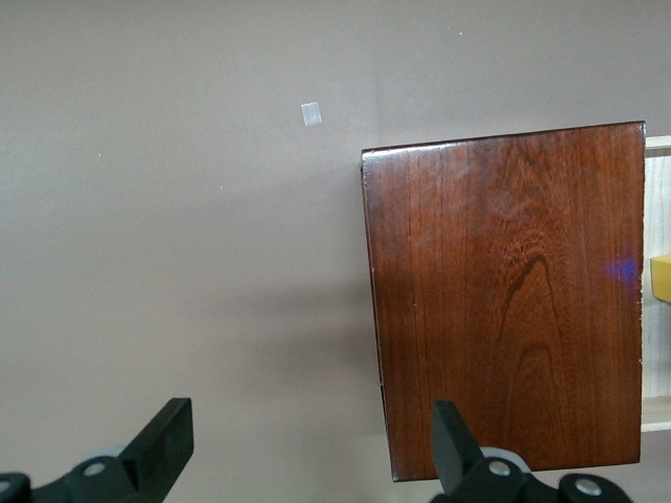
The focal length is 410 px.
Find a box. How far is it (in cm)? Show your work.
Pixel: (503, 304)
Edges: (374, 315), (641, 292)
Size in the image = sqrt((641 - 374)**2 + (315 - 292)**2) = 268 px
True size ~ 25.7 cm
Depth = focal length * true size / size in the image = 410 * 25.7 / 268 = 39.3 cm
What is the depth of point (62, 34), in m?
0.561
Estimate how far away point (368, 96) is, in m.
0.563
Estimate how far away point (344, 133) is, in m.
0.572
